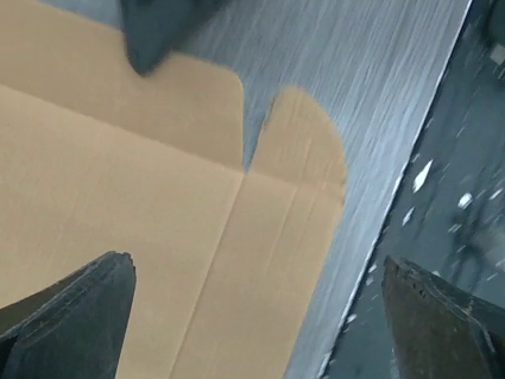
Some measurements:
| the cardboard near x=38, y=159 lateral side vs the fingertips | left |
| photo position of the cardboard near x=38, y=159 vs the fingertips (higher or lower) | higher |
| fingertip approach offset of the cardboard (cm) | 11.5 |
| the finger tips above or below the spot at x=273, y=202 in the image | below |
